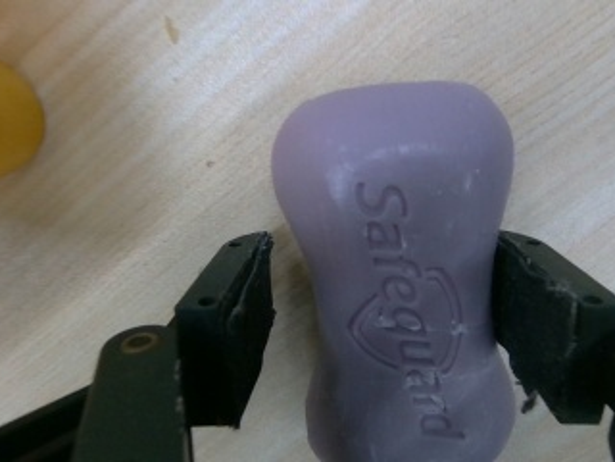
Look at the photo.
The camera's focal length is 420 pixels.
From the viewpoint of this photo, the point at <4, 197> is 5.4 inches away.
The point at <319, 22> and the point at <254, 43> sit about 0.8 inches from each other.
From where the picture was taken, the point at <122, 89> is about 5.1 inches away.
The actual distance between the point at <183, 97> and the point at <122, 89> is close to 0.7 inches.
The camera is separated from the point at <183, 97> by 5.1 inches.
